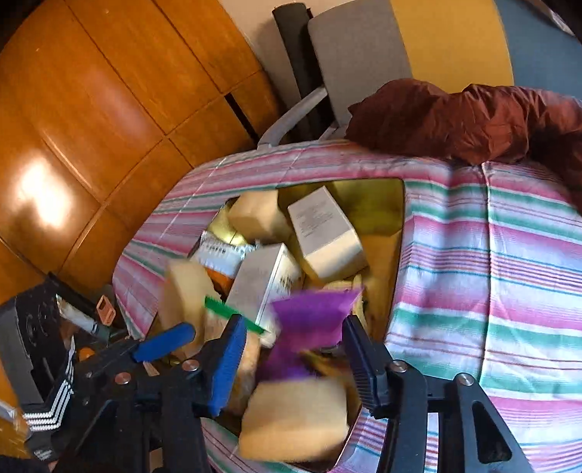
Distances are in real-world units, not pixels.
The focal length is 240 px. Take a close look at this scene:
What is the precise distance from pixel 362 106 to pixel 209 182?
1.424ft

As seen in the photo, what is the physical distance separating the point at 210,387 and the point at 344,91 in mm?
990

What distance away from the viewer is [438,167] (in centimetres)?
27.6

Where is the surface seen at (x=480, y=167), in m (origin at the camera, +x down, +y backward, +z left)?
(-0.100, -0.235, -0.254)

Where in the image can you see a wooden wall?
(82, 122)

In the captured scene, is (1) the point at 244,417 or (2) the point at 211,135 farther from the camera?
(2) the point at 211,135

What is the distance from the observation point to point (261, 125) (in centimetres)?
121.5

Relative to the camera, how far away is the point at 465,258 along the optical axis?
0.183 meters

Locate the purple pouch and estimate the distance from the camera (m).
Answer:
(305, 327), 0.141 m

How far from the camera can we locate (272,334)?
0.181m

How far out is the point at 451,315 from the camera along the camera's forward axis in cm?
15.9

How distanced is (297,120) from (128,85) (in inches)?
28.25

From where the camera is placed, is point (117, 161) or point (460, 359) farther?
point (117, 161)

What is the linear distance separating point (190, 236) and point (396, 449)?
48.8 cm

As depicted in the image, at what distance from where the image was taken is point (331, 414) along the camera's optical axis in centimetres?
10.8

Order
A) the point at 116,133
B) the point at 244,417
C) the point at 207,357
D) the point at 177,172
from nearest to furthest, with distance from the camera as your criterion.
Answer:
the point at 207,357
the point at 244,417
the point at 116,133
the point at 177,172

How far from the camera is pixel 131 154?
28.93 inches

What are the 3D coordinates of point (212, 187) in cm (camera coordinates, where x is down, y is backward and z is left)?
(-12.6, -57.4, 20.0)

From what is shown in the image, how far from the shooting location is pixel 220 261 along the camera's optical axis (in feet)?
0.838
